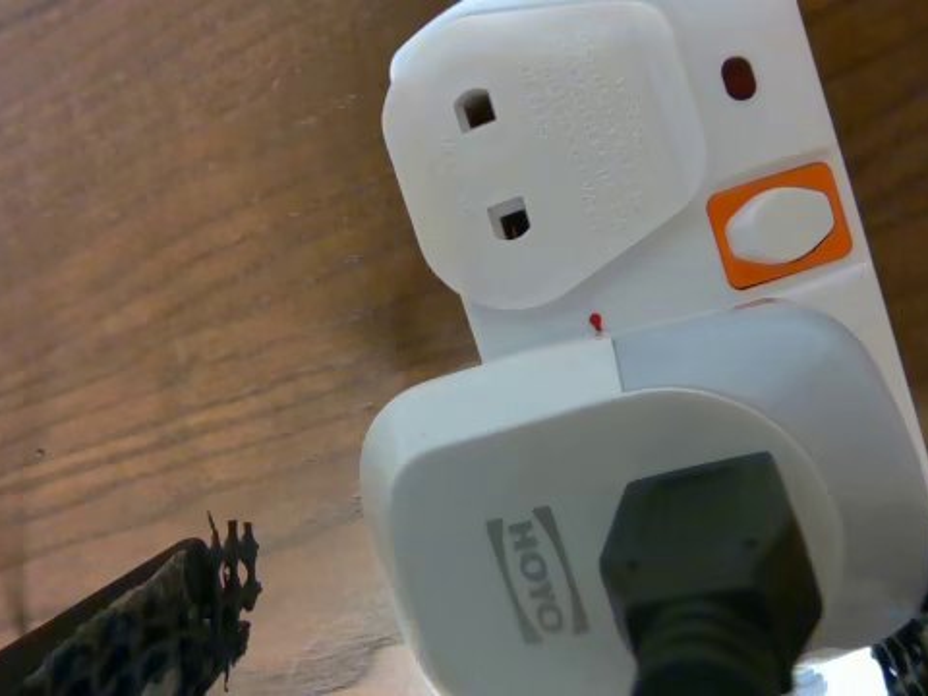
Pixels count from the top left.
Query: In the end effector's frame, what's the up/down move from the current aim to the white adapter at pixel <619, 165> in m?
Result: up: 0.056
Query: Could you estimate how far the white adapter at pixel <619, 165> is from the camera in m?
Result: 0.096
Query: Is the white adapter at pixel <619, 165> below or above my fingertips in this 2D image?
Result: above
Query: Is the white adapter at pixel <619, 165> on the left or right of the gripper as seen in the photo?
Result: right
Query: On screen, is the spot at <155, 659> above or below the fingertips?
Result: below
